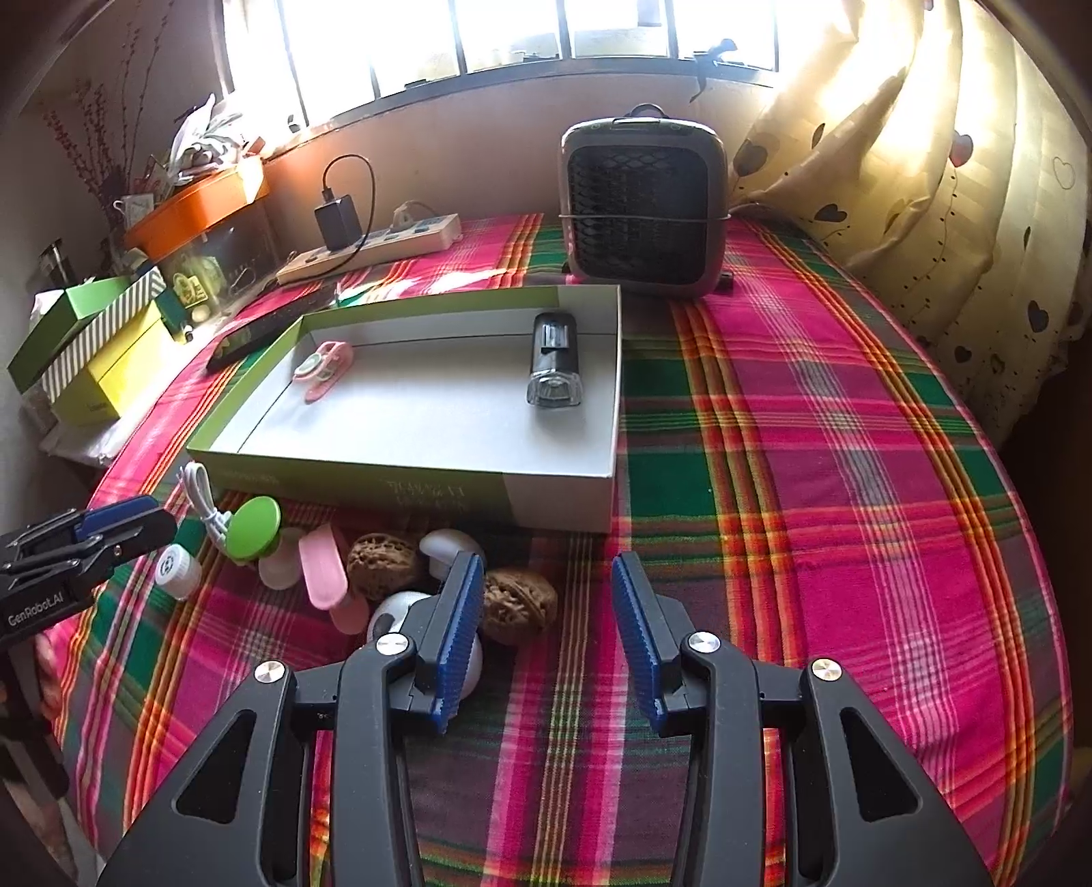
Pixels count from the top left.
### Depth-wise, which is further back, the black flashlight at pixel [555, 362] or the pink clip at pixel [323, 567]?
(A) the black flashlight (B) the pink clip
(A) the black flashlight

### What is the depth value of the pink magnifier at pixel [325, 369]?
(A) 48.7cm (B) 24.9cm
(B) 24.9cm

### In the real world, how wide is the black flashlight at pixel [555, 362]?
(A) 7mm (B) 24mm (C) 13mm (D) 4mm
(B) 24mm

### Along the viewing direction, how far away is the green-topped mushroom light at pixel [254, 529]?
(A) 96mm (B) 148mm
(B) 148mm

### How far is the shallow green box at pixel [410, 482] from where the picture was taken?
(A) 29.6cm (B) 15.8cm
(B) 15.8cm

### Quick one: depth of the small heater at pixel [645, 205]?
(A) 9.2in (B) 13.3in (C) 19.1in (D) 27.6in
(A) 9.2in

